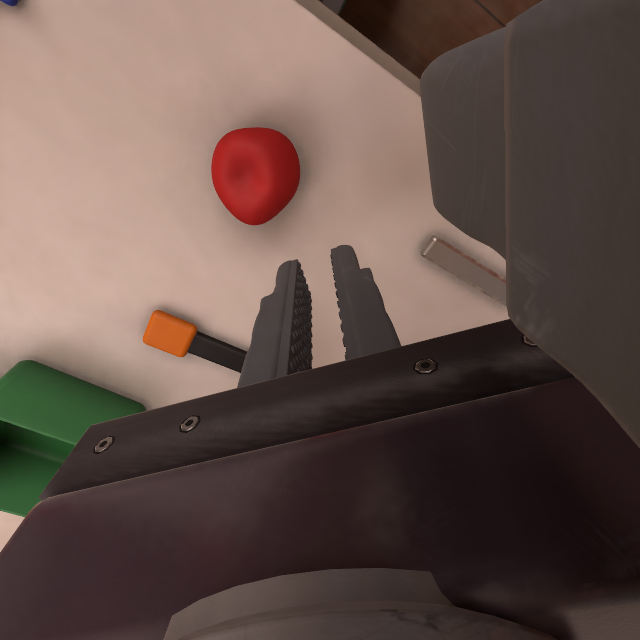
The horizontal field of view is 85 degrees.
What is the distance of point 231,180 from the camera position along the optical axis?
189 mm

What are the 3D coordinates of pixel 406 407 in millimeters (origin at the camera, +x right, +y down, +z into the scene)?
(15, 15, 61)

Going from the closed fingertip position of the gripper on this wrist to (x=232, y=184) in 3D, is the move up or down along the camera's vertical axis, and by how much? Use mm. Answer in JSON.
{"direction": "up", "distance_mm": 50}

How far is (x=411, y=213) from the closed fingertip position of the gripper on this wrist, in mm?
101

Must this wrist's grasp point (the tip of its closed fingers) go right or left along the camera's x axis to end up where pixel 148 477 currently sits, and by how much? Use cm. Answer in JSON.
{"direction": "left", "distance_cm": 3.2}

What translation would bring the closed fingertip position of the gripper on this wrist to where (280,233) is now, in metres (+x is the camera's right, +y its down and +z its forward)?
(-0.028, -0.037, 0.063)

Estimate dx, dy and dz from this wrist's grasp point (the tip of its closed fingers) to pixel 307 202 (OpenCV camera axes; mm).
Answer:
(-9, -56, 53)

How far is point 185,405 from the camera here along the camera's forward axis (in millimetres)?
80

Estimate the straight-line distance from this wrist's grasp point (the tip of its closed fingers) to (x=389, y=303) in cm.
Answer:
11.2

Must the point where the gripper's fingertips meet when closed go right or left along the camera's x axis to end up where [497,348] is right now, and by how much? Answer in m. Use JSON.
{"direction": "right", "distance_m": 0.034}

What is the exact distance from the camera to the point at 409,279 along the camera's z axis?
0.887 feet

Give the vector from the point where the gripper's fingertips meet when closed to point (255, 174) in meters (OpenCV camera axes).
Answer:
(-0.035, -0.055, 0.005)

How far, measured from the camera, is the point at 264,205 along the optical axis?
0.194m

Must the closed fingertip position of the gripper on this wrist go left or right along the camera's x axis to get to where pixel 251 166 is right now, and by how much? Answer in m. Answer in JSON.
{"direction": "left", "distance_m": 0.037}

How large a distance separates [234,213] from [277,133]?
4.9 centimetres

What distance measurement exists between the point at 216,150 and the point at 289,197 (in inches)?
1.81

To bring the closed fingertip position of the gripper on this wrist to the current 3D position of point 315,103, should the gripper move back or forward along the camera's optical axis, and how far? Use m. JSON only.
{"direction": "forward", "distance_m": 0.024}

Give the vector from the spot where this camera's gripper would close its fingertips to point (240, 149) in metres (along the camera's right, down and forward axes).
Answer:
(-0.041, -0.064, -0.004)

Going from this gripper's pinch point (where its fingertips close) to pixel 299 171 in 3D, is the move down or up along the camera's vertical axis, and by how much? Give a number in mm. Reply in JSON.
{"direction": "up", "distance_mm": 64}

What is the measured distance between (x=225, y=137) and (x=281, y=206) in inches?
1.78
